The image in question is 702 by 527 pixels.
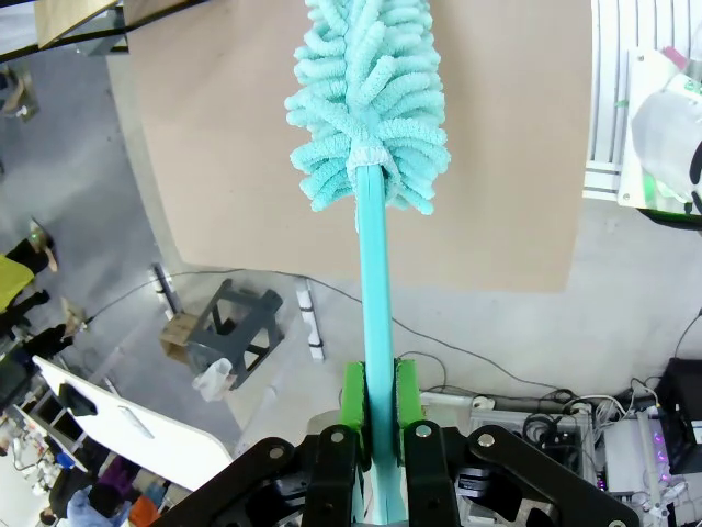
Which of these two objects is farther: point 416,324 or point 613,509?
point 416,324

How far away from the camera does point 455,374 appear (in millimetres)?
1787

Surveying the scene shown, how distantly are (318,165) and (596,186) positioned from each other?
1.712 ft

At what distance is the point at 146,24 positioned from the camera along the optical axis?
1.392 ft

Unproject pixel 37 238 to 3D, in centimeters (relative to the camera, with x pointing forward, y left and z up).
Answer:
(228.6, 237.8, 23.8)

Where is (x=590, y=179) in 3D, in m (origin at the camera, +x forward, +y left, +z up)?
(0.508, -0.344, 0.134)

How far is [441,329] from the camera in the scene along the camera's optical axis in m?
1.67

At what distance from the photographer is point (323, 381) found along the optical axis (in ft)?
6.91

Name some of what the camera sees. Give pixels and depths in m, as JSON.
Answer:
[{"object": "duster", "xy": [371, 99], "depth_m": 0.131}]

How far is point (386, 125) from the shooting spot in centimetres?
13.1

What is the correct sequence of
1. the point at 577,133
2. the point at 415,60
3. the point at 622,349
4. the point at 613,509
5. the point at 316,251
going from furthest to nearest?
the point at 622,349 > the point at 316,251 > the point at 577,133 > the point at 415,60 > the point at 613,509

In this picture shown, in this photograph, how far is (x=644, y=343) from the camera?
141.4cm

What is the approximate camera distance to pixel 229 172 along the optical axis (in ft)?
1.71

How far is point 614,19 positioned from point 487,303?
4.165 ft

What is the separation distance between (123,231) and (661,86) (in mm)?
2332

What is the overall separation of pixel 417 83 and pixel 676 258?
1.61 meters

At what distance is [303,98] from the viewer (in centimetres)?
13.9

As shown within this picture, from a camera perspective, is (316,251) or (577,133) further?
(316,251)
